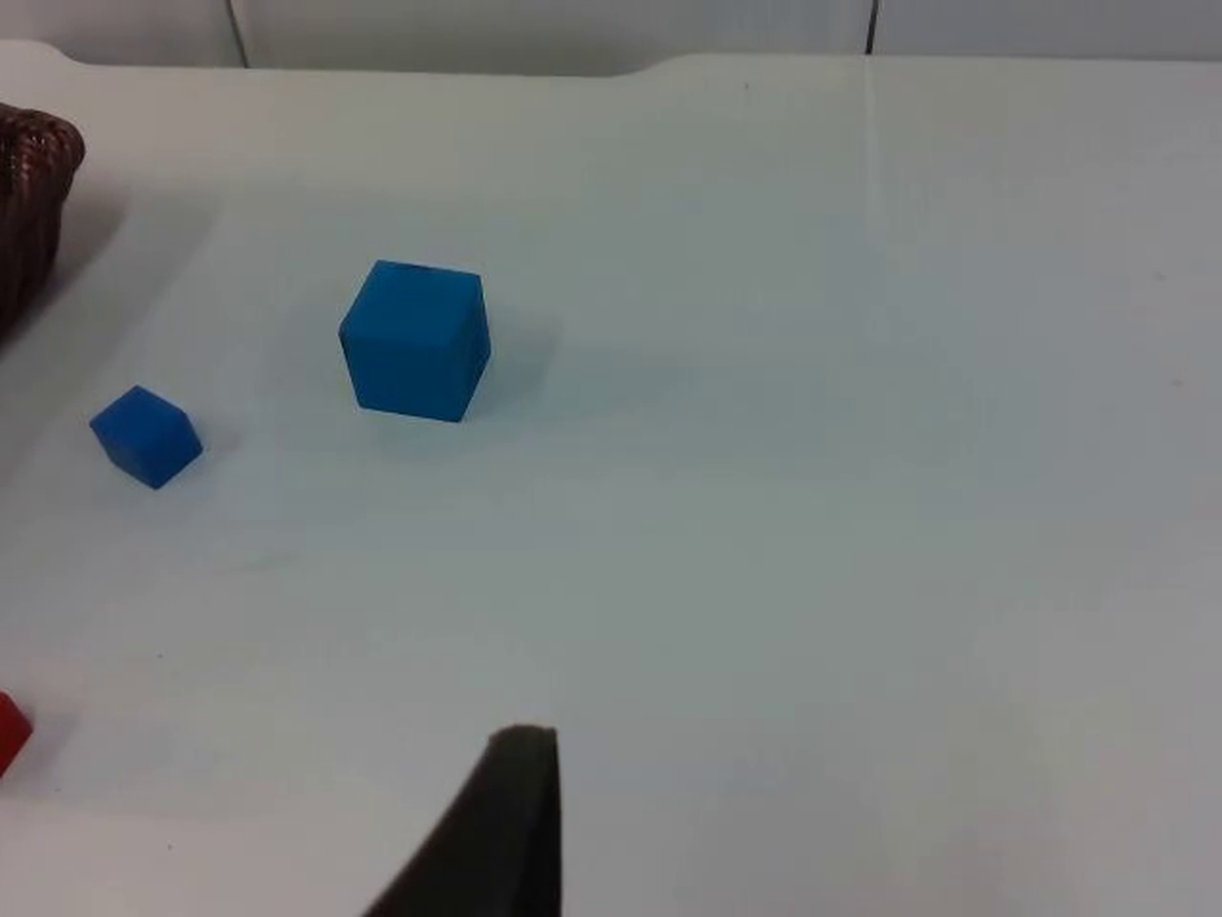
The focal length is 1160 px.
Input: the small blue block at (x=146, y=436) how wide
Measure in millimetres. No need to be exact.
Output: 37mm
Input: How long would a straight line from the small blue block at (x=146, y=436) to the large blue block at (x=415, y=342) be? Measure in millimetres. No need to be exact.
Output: 120mm
